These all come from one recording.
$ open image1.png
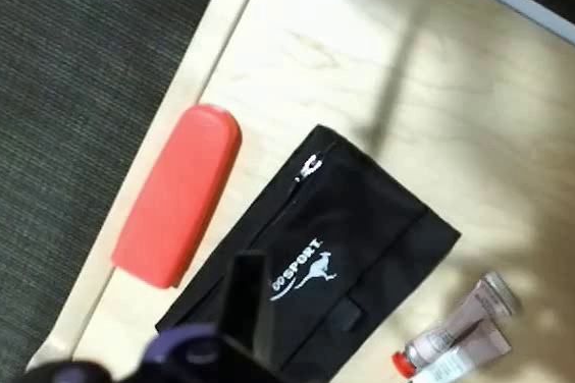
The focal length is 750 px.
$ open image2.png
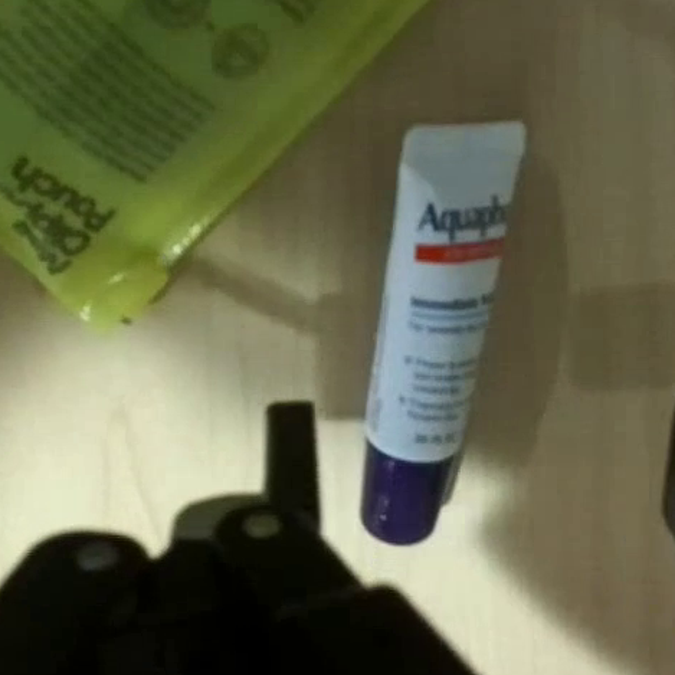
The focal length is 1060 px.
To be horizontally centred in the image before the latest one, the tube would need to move left.
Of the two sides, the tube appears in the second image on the right.
